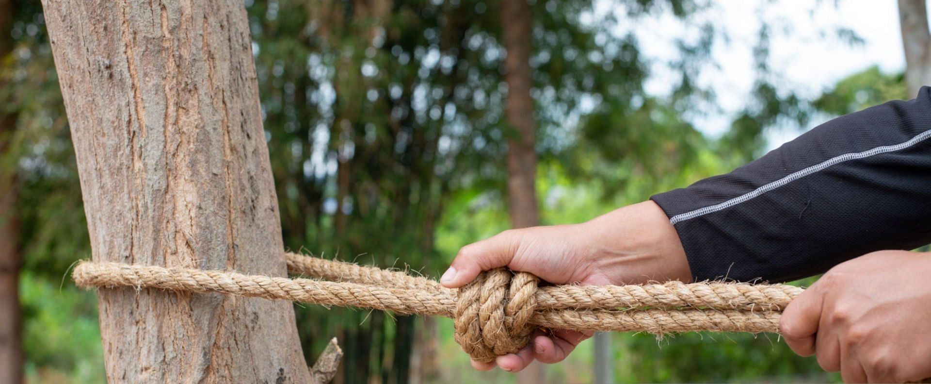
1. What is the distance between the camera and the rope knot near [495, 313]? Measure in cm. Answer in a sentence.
Along the camera's viewing axis, the rope knot near [495, 313] is 76.7cm out.
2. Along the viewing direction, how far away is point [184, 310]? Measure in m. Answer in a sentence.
From where the picture was taken, point [184, 310] is about 0.791m away.
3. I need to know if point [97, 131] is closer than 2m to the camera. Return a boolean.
True
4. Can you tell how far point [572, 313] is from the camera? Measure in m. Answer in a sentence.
The camera sees point [572, 313] at a depth of 0.777m.
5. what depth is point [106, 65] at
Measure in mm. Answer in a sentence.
The distance between the lens and point [106, 65] is 794mm.
